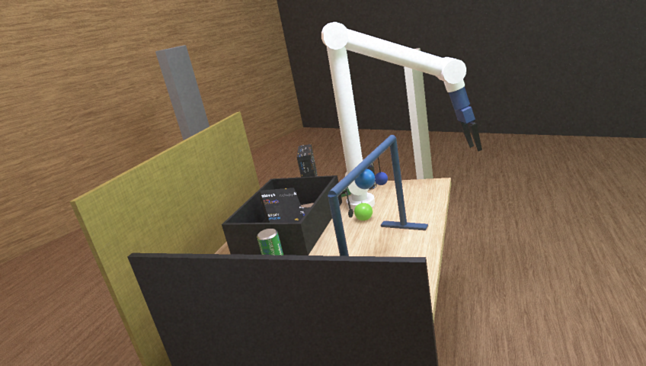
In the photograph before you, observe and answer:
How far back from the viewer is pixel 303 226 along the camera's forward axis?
4.529 feet

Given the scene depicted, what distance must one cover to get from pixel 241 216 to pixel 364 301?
2.373 ft

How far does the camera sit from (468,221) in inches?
106.20

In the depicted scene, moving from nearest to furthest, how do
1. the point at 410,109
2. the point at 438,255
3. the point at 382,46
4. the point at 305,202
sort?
the point at 438,255, the point at 382,46, the point at 305,202, the point at 410,109

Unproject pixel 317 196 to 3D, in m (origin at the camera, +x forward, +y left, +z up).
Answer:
(1.763, 0.024, -0.055)

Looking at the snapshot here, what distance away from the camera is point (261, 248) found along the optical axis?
1.331 meters

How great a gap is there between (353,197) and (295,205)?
0.231 metres

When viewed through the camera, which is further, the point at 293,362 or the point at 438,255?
the point at 438,255

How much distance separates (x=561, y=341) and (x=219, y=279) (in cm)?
140.7

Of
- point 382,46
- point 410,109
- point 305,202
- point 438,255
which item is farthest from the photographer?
point 410,109

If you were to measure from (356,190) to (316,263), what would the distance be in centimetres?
65.7

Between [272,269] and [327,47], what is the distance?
2.622 ft

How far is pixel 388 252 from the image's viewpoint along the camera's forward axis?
133.1 cm

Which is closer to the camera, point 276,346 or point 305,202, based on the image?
point 276,346

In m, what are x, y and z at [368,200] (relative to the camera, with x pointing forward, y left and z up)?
(1.636, -0.173, -0.066)

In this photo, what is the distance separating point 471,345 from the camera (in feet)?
5.802

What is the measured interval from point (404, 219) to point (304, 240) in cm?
34.5

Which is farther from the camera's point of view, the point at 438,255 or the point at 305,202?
the point at 305,202

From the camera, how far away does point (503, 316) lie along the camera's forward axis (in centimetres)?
188.3

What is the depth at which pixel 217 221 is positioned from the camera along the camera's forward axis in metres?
1.765

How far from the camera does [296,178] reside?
176.1 centimetres

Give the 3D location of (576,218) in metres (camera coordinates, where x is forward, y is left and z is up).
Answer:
(2.501, -1.482, -0.207)

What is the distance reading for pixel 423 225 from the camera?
56.13 inches
